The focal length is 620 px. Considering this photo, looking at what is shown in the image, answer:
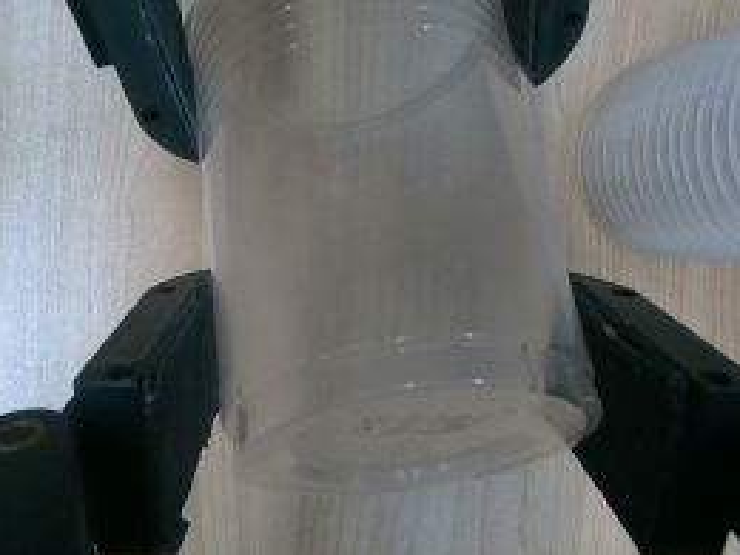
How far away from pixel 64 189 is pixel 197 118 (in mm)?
103

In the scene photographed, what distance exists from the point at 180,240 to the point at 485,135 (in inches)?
5.18

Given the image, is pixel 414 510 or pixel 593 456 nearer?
pixel 593 456

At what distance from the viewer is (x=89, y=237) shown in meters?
0.18

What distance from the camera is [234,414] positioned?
76 mm

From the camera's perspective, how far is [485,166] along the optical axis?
0.263 feet

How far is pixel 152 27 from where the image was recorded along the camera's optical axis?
0.315 feet

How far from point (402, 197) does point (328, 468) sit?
0.04 meters

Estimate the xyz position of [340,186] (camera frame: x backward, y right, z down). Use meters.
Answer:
(-0.077, -0.004, -0.011)

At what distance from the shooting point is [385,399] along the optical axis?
69 millimetres

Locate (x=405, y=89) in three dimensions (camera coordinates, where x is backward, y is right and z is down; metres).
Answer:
(-0.080, 0.004, -0.024)

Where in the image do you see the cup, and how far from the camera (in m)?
[377, 277], 0.073 m

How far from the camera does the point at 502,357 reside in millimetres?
72

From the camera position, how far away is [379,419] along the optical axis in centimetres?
7.4

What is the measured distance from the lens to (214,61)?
0.09 meters

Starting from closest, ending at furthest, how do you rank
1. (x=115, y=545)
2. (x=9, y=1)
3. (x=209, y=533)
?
(x=115, y=545) < (x=9, y=1) < (x=209, y=533)

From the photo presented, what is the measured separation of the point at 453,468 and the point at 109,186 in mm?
141

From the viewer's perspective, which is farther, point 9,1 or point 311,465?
point 9,1
